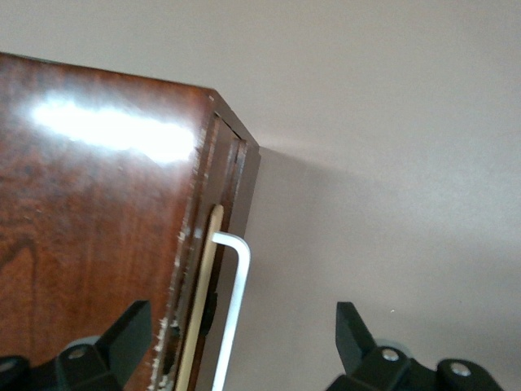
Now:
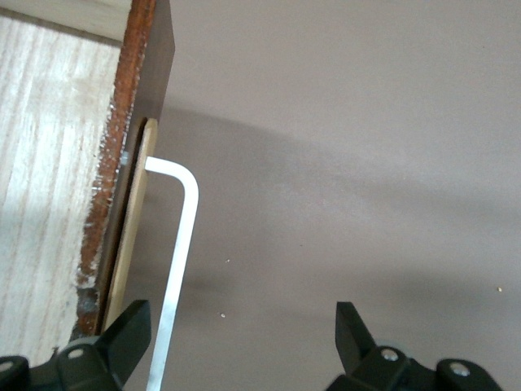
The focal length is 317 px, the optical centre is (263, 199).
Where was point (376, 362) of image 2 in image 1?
on the gripper
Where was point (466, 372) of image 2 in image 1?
on the gripper
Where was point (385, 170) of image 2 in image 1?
out of view
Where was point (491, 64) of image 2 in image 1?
out of view
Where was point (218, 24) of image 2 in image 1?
[385, 108]
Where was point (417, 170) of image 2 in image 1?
out of view
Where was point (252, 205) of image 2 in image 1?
[415, 264]
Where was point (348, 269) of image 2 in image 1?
[509, 327]
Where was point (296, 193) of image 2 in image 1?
[456, 254]
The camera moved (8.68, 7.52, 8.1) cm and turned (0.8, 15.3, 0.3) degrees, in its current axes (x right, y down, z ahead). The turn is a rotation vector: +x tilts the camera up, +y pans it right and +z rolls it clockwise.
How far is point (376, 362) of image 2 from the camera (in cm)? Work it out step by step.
In image 1: it moves with the camera, so can't triangulate
Depth ≈ 10.1 cm
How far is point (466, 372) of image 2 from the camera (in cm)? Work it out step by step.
In image 1: it moves with the camera, so can't triangulate
Depth ≈ 9.3 cm
